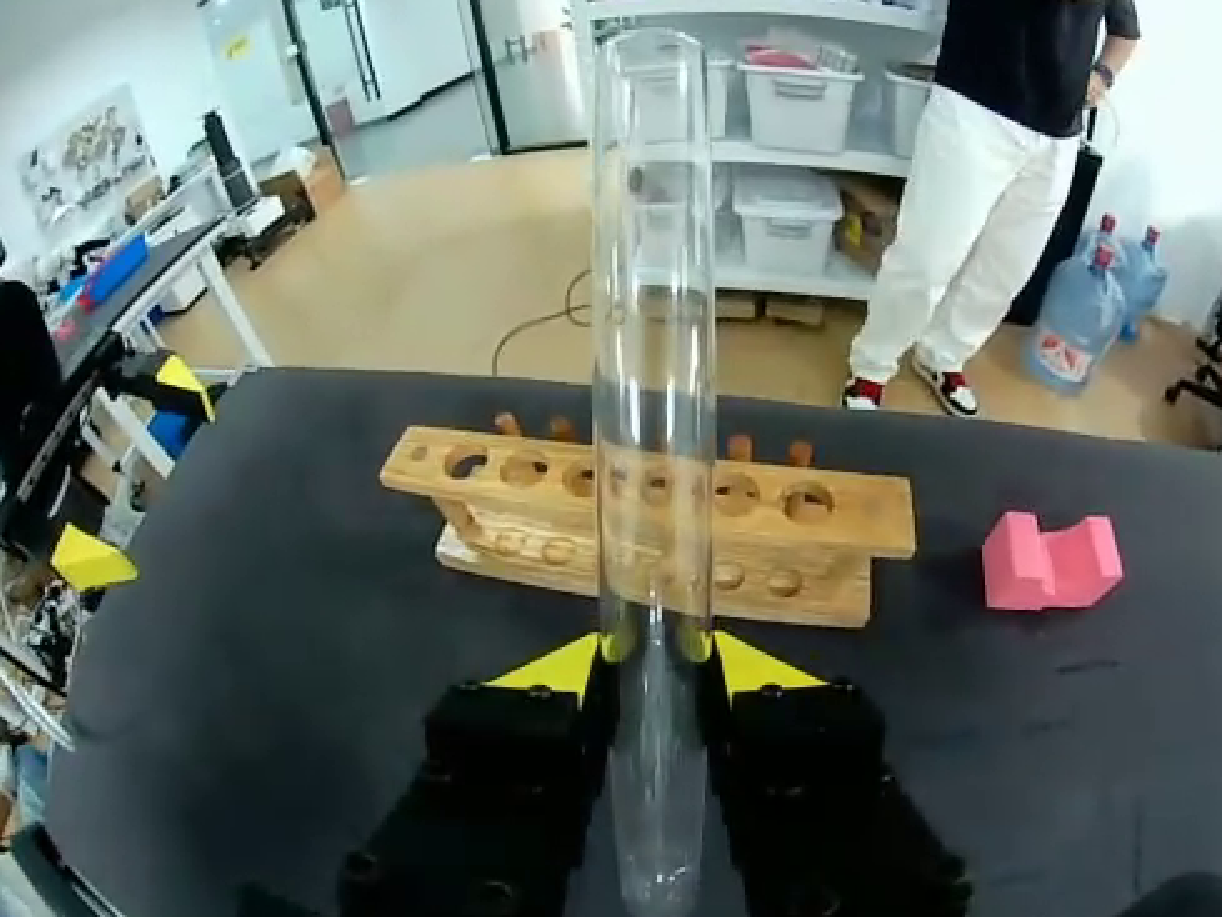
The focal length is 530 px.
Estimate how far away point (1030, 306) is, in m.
1.461
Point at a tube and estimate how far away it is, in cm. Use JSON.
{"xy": [650, 138], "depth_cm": 8.0}
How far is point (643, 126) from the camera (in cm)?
8.0
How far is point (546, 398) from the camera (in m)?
0.367
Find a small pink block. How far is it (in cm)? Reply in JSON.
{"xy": [1018, 578], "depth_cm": 22.4}
